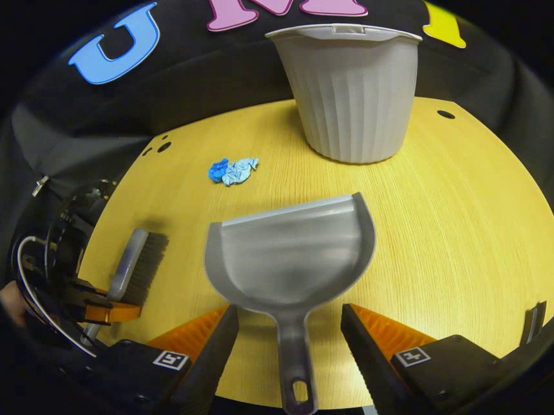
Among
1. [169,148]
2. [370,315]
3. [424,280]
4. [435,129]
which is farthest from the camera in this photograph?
[169,148]

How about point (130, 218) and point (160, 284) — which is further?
point (130, 218)

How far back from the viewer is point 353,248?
0.660ft

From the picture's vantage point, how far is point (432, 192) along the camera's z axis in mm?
222

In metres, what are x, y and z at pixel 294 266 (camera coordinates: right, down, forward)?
(0.018, 0.069, 0.207)

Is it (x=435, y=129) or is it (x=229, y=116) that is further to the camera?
(x=229, y=116)

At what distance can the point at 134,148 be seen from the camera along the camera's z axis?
2.117 ft

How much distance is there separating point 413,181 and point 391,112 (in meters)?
0.113

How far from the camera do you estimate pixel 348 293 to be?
176mm

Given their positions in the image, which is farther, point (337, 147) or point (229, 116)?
point (229, 116)

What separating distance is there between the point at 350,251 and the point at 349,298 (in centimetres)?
5.5

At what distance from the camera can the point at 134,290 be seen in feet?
0.769

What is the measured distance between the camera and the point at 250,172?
333mm

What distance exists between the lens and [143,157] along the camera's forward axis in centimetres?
54.9

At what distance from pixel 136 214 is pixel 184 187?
12.8 cm

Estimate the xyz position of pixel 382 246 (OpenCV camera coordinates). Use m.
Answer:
(0.114, 0.046, 0.198)

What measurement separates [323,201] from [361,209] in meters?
0.045

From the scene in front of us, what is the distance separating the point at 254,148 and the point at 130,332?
1.388ft

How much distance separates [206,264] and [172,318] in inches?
4.04

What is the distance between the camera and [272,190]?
0.962 feet

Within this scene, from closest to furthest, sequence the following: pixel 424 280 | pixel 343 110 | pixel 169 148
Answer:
pixel 424 280, pixel 343 110, pixel 169 148

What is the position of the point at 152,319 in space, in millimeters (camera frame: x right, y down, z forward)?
(-171, 167, 201)

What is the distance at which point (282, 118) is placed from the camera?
0.445 metres
